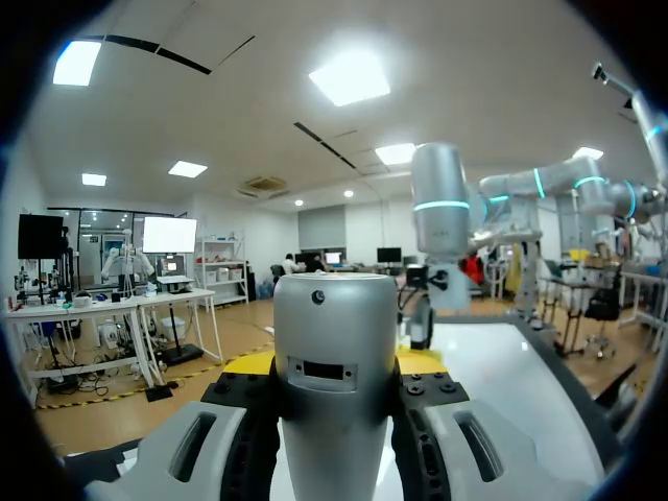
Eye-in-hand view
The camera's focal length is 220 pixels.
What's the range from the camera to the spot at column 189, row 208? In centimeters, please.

413.9 centimeters

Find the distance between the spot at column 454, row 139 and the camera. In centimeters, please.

255.5 centimeters

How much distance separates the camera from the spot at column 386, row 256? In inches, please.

194.0 inches

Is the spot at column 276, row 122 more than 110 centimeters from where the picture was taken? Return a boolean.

true

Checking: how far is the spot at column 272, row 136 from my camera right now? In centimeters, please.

250.4 centimeters

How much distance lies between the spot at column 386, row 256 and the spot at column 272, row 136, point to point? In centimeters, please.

347.8 centimeters

